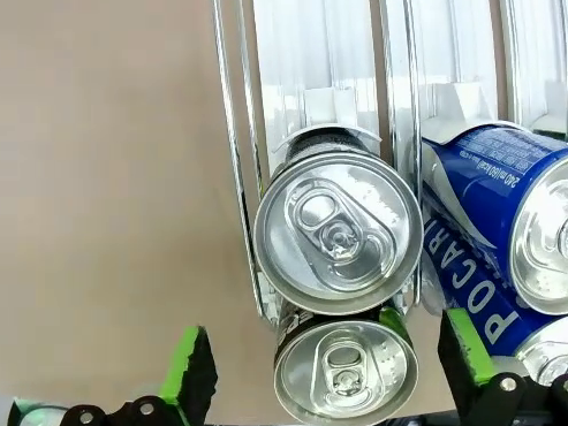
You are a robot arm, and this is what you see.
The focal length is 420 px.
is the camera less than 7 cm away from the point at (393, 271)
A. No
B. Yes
A.
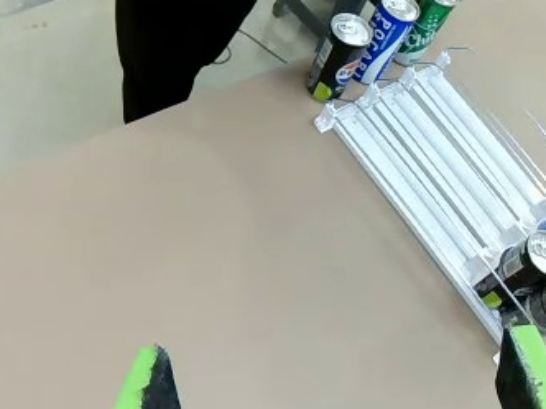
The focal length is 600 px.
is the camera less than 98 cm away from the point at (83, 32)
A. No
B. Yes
A.
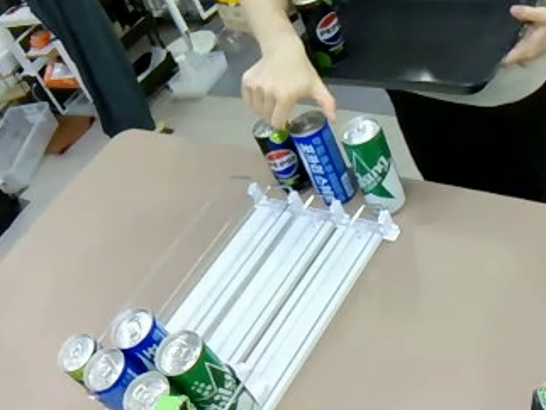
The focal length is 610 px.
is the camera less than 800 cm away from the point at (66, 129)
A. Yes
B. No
A.
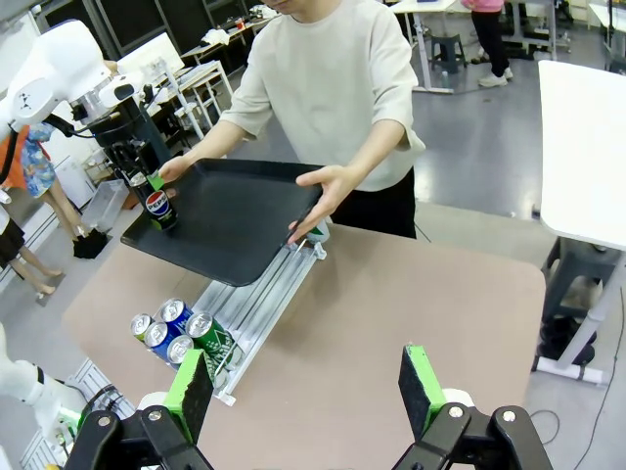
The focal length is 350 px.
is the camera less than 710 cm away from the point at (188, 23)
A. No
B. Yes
B.
